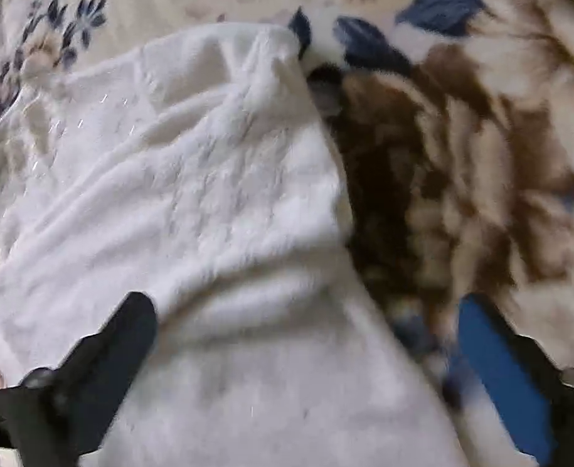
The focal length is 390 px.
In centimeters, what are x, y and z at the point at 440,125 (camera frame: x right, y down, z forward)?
(8.6, -5.9, 19.8)

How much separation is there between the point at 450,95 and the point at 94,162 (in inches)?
10.44

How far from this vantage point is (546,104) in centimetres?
17.2

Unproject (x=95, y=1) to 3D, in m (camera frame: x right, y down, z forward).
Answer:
(-0.192, -0.216, 0.289)

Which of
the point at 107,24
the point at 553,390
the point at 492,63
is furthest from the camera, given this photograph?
the point at 107,24

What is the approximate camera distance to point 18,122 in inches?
12.90

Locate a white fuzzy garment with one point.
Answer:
(196, 188)

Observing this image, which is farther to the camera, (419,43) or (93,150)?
(93,150)

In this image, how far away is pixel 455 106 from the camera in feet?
0.634

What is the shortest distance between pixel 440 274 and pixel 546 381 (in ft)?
0.474

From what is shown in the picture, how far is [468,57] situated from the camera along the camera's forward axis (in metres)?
0.187

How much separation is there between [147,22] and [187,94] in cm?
9.1

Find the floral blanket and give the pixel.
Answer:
(528, 150)

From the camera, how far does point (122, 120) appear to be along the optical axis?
0.272m

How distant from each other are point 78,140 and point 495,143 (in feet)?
1.046

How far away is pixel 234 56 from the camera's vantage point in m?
0.229

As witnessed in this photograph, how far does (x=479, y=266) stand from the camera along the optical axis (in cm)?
19.7

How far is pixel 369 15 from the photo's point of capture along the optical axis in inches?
8.06

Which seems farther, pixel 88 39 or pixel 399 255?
pixel 88 39
